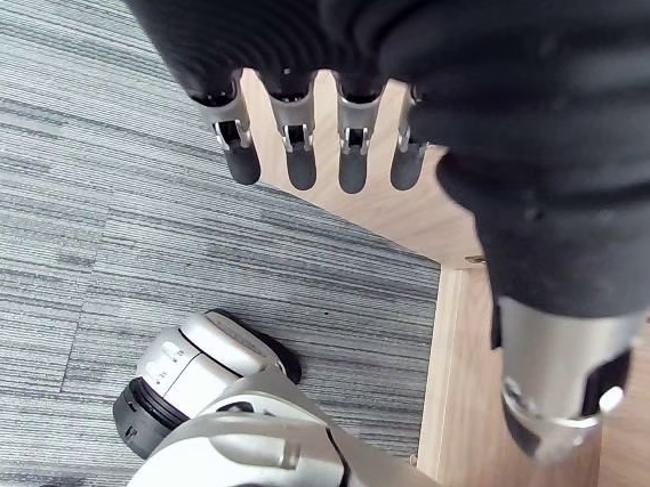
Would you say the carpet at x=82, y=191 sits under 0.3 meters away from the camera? No
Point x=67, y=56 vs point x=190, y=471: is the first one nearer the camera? No
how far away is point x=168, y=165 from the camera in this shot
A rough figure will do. 0.58 meters
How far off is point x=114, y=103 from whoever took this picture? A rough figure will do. 0.58 meters
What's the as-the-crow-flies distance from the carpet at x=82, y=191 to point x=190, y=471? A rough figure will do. 0.54 meters
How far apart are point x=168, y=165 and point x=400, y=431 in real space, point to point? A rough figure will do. 0.61 meters
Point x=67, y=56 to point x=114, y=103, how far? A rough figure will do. 0.10 meters
